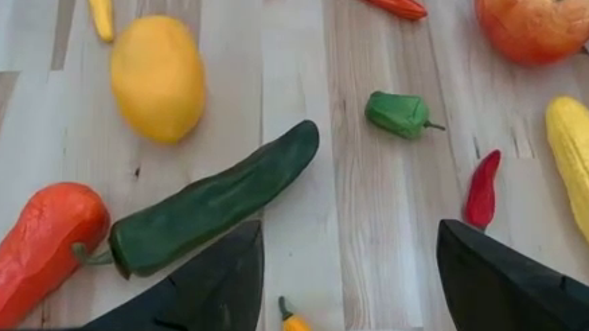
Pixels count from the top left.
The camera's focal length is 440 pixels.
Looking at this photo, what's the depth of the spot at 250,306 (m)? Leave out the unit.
0.091
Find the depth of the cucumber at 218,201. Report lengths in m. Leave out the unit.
0.233
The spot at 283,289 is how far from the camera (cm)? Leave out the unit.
24.6
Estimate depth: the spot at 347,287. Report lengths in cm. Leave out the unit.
24.6
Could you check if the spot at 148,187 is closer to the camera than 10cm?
No.
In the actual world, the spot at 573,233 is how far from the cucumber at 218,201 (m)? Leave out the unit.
0.211
